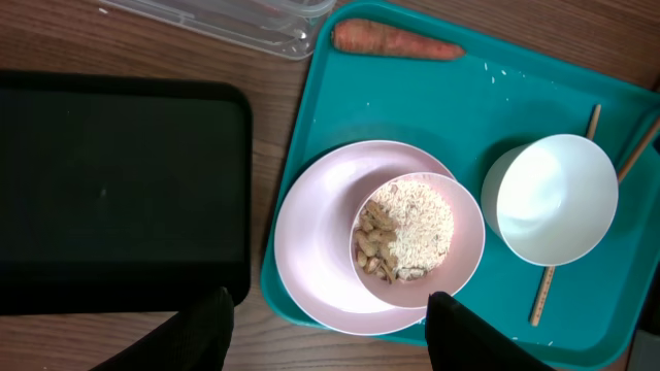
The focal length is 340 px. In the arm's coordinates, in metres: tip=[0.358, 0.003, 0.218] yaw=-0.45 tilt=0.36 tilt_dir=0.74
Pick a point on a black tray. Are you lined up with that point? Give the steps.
Black tray: pixel (127, 148)
Going straight down, the gripper lands at: (297, 197)
Gap right in the picture ≈ -0.145 m
Gap up in the picture ≈ 0.041 m
Picture right, in the arm's axes = (cos(yaw), sin(yaw)) = (cos(-0.45), sin(-0.45)) = (0.900, -0.435)
Picture up, in the arm's axes = (-sin(yaw), cos(yaw)) = (0.435, 0.900)
Move = gap right × picture right + gap up × picture up = -0.145 × (0.900, -0.435) + 0.041 × (0.435, 0.900) = (-0.113, 0.100) m
Goal = tip + move = (0.358, 0.003) + (-0.113, 0.100) = (0.245, 0.103) m
Length of the move = √((-0.113)² + 0.100²) = 0.151 m
Lined up (within 0.02 m)? 0.151 ≥ 0.02, so no
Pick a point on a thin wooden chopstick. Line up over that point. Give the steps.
Thin wooden chopstick: pixel (543, 294)
Going straight down, the gripper lands at: (297, 197)
Gap right in the picture ≈ 0.265 m
Gap up in the picture ≈ -0.110 m
Picture right, in the arm's axes = (cos(yaw), sin(yaw)) = (cos(-0.45), sin(-0.45)) = (0.900, -0.435)
Picture up, in the arm's axes = (-sin(yaw), cos(yaw)) = (0.435, 0.900)
Move = gap right × picture right + gap up × picture up = 0.265 × (0.900, -0.435) + (-0.110) × (0.435, 0.900) = (0.191, -0.214) m
Goal = tip + move = (0.358, 0.003) + (0.191, -0.214) = (0.549, -0.211) m
Length of the move = √(0.191² + (-0.214)²) = 0.287 m
Lined up already (within 0.02 m)? 0.287 ≥ 0.02, so no
